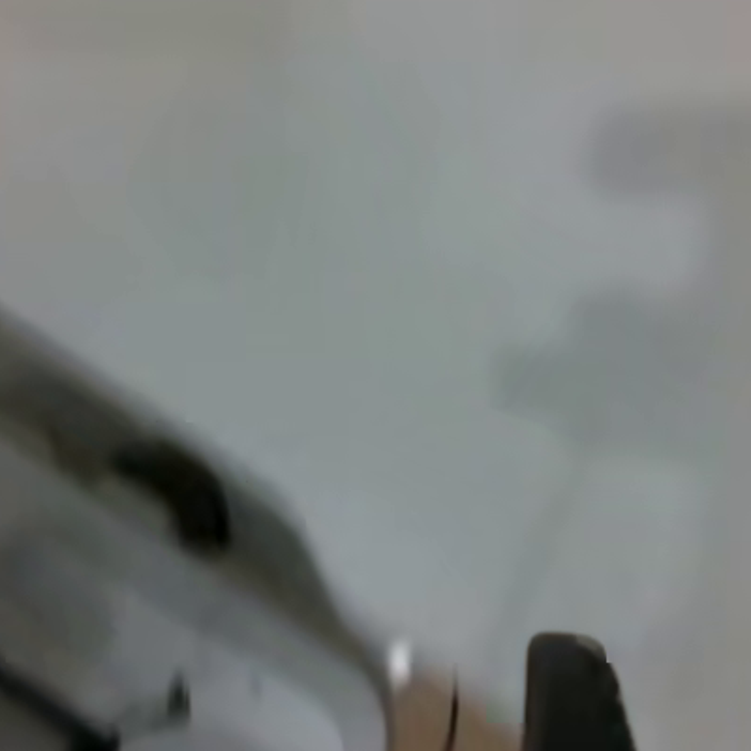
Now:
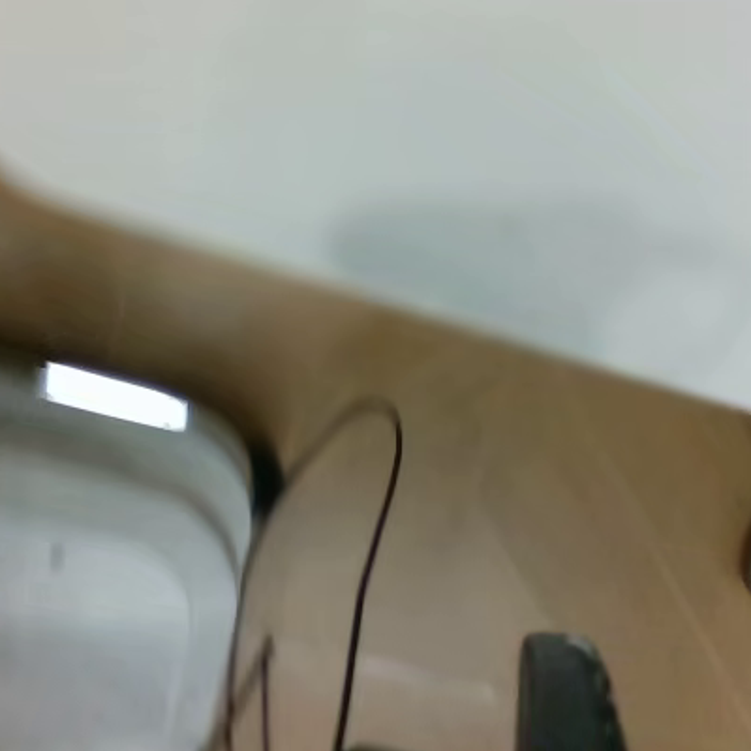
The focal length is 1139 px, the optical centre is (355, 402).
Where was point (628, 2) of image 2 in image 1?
out of view
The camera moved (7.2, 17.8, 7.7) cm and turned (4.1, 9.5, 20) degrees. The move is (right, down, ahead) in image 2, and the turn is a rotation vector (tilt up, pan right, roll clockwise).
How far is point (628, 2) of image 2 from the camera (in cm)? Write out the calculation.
In image 1: out of view, so can't triangulate
Estimated depth ~ 33.9 cm
